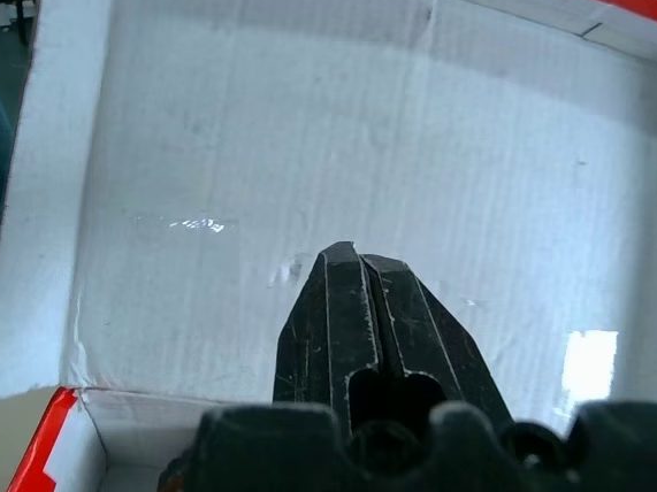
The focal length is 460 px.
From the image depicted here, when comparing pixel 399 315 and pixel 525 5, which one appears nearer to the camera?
pixel 399 315

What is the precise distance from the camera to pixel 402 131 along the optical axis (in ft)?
0.710

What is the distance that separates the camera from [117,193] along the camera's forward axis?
19.2 cm

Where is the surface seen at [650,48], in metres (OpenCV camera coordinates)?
(0.160, -0.098, 0.222)

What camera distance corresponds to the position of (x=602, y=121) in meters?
0.227

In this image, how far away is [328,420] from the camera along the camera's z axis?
57 mm

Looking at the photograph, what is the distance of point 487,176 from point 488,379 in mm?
164

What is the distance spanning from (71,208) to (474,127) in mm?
175

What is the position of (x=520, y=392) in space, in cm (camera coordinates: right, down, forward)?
(9.4, 7.1, 22.1)

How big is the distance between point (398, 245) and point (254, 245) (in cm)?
6.9

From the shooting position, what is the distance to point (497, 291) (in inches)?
8.72

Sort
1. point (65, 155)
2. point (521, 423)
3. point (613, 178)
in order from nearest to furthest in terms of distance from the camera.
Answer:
point (521, 423)
point (65, 155)
point (613, 178)

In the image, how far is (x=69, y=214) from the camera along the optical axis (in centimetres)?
17.7

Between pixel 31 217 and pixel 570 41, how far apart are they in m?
0.251

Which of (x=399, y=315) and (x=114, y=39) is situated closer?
(x=399, y=315)

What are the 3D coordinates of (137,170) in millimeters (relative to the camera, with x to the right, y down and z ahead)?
(-81, -32, 192)

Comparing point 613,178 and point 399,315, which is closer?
point 399,315

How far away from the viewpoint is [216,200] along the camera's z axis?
19.0 cm

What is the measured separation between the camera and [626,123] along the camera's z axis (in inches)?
9.07

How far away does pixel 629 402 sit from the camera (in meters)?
0.062

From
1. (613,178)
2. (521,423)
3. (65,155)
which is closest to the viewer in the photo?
(521,423)

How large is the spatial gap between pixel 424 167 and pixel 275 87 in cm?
7.6

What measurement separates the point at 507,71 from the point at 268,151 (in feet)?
0.386
